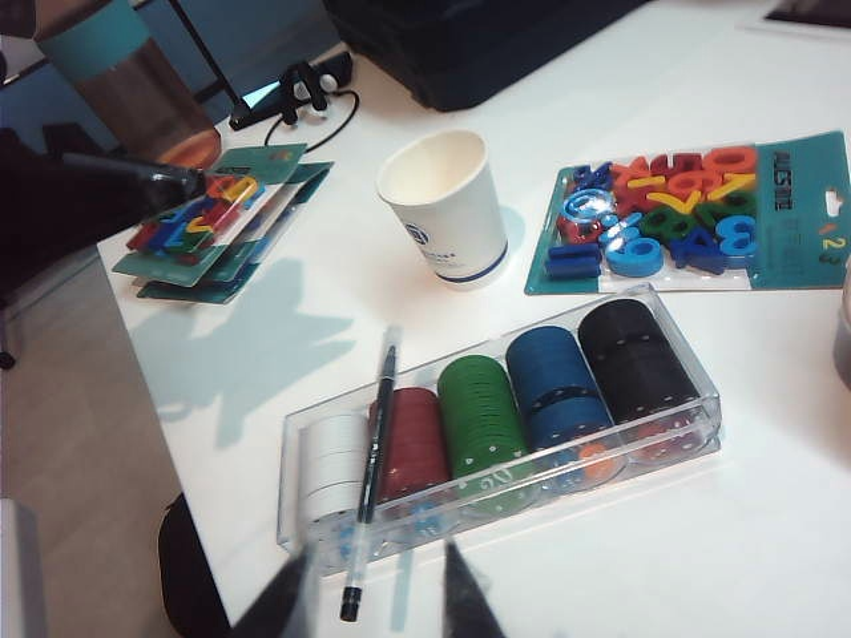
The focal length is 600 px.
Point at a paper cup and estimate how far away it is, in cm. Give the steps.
Location: (435, 182)
Edges: (424, 137), (459, 286)
Size in the image = √((459 - 424)² + (286 - 137)²) = 153 px
True size ≈ 9.9 cm
Distance from the camera = focal length · true size / size in the image = 600 · 9.9 / 153 = 38.8 cm
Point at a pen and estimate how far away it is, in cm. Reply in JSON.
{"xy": [359, 557], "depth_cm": 25.3}
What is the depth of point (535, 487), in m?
0.28
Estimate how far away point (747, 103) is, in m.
0.43
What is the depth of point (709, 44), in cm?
50.0
